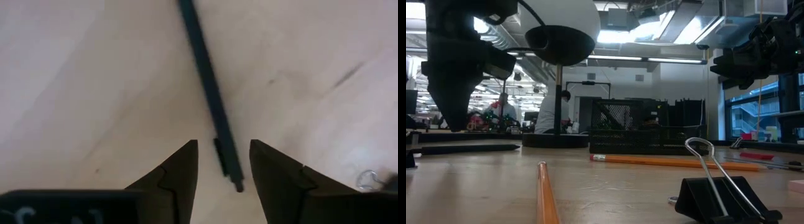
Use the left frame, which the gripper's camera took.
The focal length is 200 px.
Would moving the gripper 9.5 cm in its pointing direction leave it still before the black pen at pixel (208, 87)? No.
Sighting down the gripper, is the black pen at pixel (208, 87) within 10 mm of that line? No.
